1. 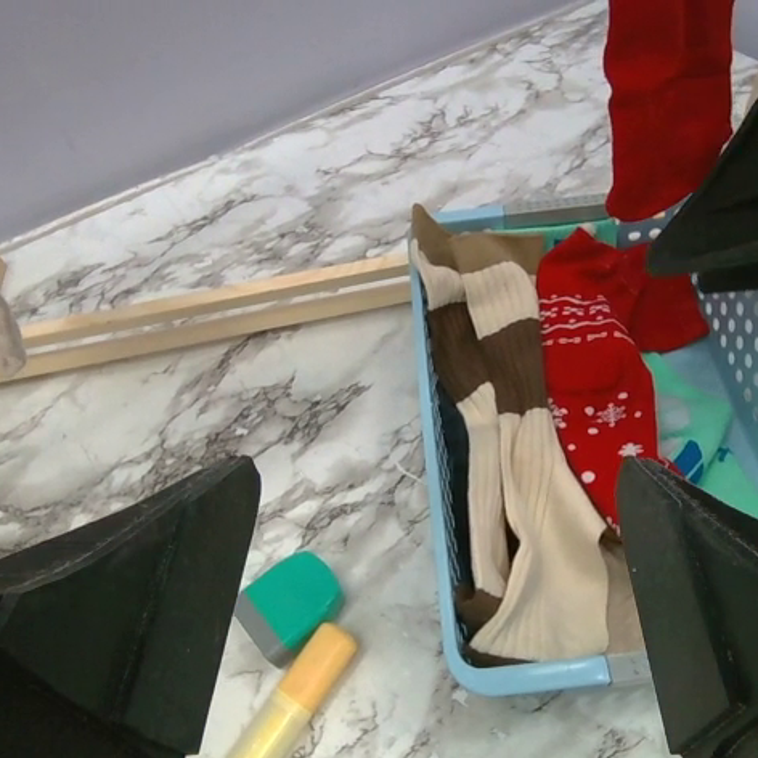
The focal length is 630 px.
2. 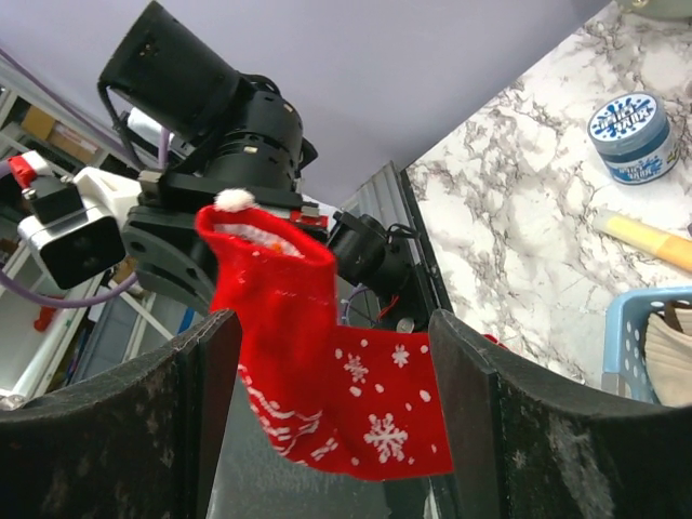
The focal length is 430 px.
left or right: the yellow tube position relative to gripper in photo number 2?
right
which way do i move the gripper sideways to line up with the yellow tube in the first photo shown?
left
